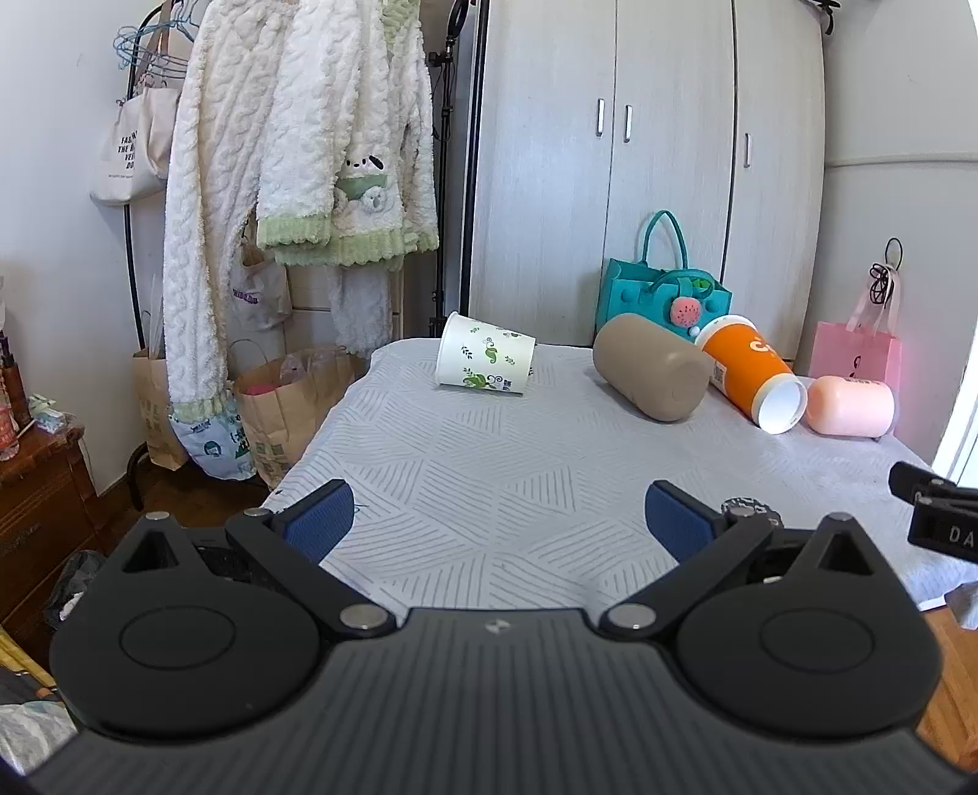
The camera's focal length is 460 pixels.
(1) Someone told to hand over the right one of the orange paper cup at (752, 373) and the floral paper cup at (477, 354), as seen in this photo, gives the orange paper cup at (752, 373). Was that wrong?
Solution: no
(2) From the camera's spot, on which side of the floral paper cup at (477, 354) should I tell someone to look for the orange paper cup at (752, 373), left or right?
Solution: right
